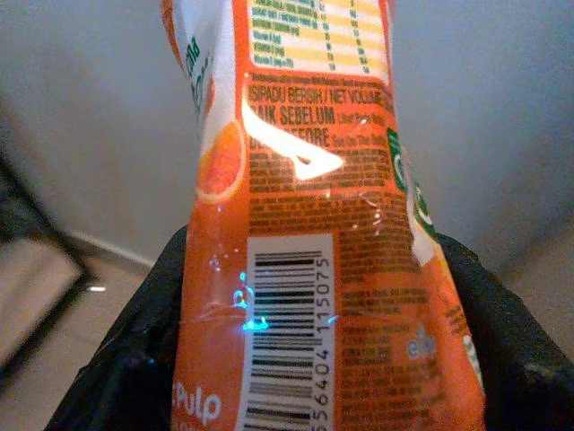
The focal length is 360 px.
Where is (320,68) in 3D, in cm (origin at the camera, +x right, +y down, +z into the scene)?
(0.6, -2.6, 6.4)

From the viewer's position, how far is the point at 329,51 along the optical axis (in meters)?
0.066

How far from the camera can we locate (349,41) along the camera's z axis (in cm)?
6.7

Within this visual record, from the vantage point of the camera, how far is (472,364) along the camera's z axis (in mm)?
60

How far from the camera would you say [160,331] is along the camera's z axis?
0.063 meters

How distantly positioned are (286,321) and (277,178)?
2.3 cm

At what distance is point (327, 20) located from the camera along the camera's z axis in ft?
0.221

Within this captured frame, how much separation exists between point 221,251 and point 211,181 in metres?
0.012

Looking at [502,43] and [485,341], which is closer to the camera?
[485,341]

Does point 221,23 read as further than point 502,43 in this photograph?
No

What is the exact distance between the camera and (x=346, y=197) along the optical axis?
0.060 metres

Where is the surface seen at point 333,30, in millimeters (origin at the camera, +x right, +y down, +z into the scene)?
(8, -34, 67)

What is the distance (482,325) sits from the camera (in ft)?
0.214

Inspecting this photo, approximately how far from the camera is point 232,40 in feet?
0.207

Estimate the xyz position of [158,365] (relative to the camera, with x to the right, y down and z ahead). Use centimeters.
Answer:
(-2.2, 2.6, 6.1)

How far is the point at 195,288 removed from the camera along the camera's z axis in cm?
6.1

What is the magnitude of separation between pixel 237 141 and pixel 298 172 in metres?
0.011

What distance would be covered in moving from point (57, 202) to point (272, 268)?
2.905 ft

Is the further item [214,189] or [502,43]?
[502,43]

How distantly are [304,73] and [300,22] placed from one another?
0.034 feet

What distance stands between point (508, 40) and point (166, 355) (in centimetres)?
28.5
